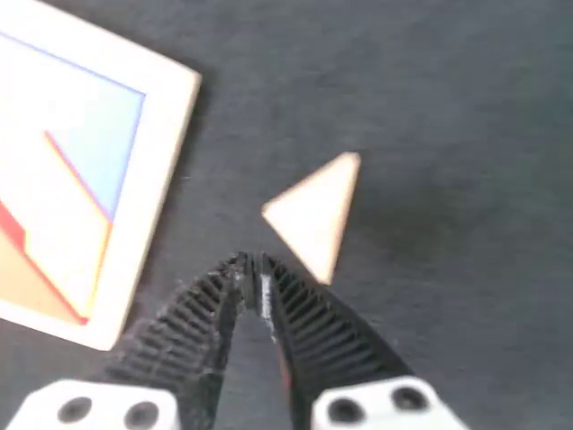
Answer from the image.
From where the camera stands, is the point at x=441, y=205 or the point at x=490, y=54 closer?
point at x=490, y=54
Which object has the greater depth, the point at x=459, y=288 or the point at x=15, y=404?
point at x=15, y=404
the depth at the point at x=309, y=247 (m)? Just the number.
0.149
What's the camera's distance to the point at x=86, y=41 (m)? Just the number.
0.116
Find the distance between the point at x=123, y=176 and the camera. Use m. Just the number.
0.136
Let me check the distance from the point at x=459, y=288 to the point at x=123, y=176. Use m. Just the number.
0.127
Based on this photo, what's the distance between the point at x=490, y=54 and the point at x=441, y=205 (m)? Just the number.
0.049
